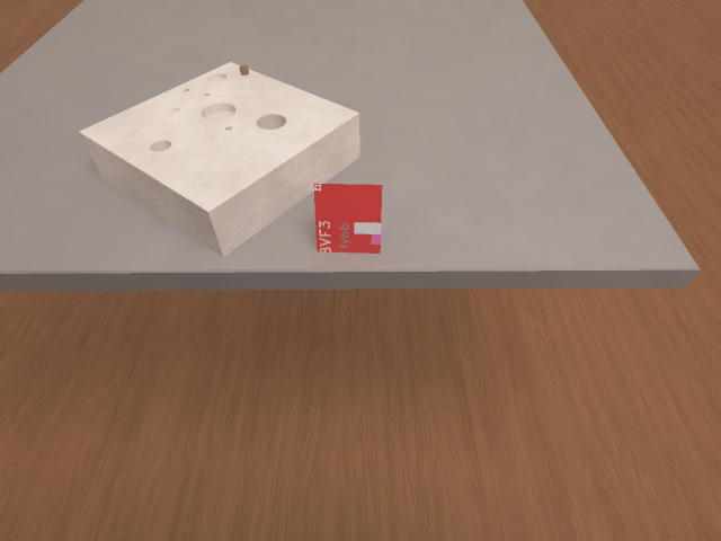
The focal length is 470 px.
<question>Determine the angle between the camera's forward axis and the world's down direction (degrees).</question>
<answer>42</answer>
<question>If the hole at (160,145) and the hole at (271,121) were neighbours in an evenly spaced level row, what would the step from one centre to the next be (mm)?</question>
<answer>118</answer>
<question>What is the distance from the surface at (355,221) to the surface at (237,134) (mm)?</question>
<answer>169</answer>
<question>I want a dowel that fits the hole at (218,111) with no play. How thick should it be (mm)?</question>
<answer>39</answer>
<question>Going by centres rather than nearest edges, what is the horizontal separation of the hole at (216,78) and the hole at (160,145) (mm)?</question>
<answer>153</answer>
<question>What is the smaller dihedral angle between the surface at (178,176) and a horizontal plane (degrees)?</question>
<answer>0</answer>
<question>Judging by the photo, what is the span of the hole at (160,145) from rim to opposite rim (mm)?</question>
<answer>21</answer>
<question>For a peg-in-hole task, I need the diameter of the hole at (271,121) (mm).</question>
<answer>33</answer>
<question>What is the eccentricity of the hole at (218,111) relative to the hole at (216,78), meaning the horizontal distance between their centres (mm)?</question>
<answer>84</answer>
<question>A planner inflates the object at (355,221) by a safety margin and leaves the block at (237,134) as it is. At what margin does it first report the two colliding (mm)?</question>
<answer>55</answer>
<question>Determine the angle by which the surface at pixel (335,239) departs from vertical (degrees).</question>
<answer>18</answer>
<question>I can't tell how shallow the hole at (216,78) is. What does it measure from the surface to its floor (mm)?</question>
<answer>4</answer>
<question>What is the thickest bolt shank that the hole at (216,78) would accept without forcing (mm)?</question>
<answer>23</answer>
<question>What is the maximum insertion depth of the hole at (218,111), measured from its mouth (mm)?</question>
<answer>11</answer>
